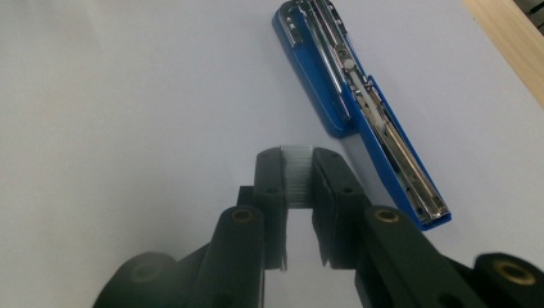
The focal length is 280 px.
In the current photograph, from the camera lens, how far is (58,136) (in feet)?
0.65

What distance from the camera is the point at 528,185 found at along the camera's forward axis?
22.6 cm

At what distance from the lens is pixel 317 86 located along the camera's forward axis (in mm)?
224

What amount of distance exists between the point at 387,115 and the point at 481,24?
23.2 centimetres

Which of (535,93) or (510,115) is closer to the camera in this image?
(510,115)

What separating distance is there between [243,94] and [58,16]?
0.17 meters

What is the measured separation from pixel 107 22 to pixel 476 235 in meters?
0.34

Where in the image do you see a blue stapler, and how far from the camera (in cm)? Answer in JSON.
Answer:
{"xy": [346, 90], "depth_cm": 20.3}

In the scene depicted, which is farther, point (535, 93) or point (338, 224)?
point (535, 93)

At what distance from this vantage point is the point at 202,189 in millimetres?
196

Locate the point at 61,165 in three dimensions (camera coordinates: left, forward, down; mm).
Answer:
(144, 190, 8)

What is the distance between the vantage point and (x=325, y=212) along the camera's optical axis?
84 millimetres

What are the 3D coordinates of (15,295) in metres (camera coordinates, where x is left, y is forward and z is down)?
(0.149, 0.162, 0.083)

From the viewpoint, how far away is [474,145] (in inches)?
9.20

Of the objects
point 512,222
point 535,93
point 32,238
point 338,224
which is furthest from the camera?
point 535,93

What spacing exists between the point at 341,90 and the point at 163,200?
0.497ft

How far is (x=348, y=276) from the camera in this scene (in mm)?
186

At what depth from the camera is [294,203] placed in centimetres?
10.3
